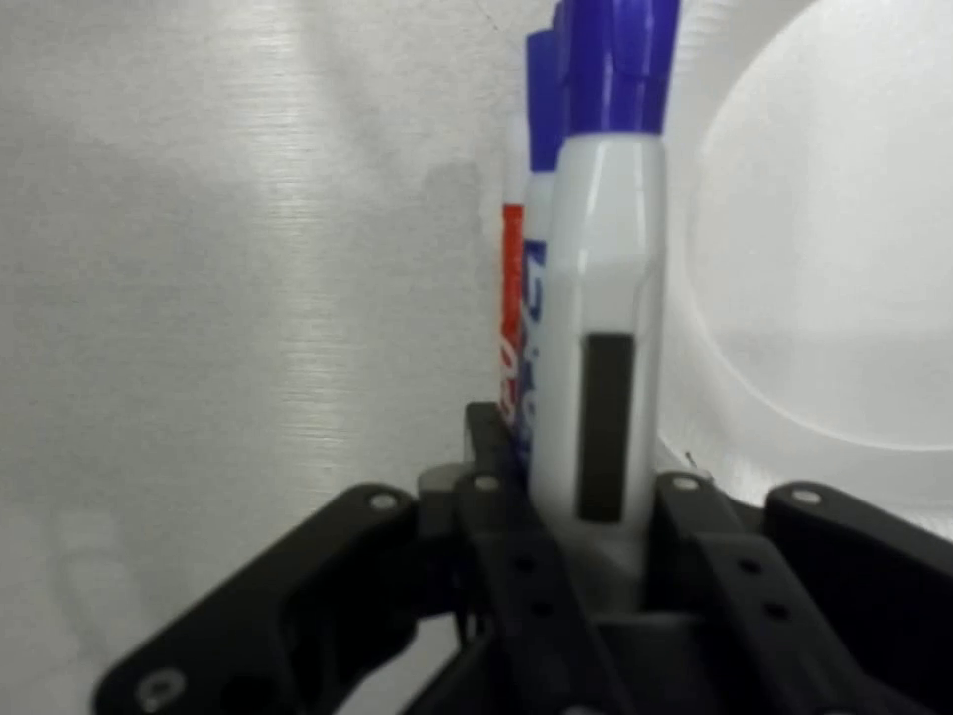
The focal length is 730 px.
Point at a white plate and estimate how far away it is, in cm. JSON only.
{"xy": [847, 331], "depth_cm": 23.2}
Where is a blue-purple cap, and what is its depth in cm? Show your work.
Location: (621, 31)
Endpoints: (566, 68), (670, 68)
Size in pixels = 670 - 566 = 104 px
True size: about 1.5 cm
Distance from the camera = focal length * true size / size in pixels = 730 * 1.5 / 104 = 10.5 cm
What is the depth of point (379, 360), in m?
0.278
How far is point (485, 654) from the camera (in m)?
0.088
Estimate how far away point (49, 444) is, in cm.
32.6
